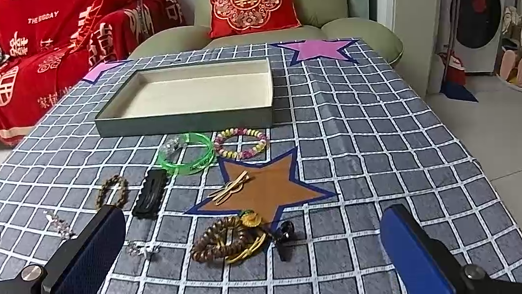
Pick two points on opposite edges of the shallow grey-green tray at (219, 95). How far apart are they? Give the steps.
True size ≈ 30.7 cm
Edge pixels: (107, 102), (272, 92)
Size in the image = sqrt((272 - 107)^2 + (102 - 92)^2) = 165 px
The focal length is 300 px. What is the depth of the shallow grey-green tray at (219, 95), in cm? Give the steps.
Depth = focal length * true size / size in the image = 300 * 30.7 / 165 = 55.8 cm
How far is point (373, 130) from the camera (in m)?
0.422
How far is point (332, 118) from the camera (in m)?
0.453
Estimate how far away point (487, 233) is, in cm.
23.3
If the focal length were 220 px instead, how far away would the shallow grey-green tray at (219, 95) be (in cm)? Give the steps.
Depth = focal length * true size / size in the image = 220 * 30.7 / 165 = 40.9 cm
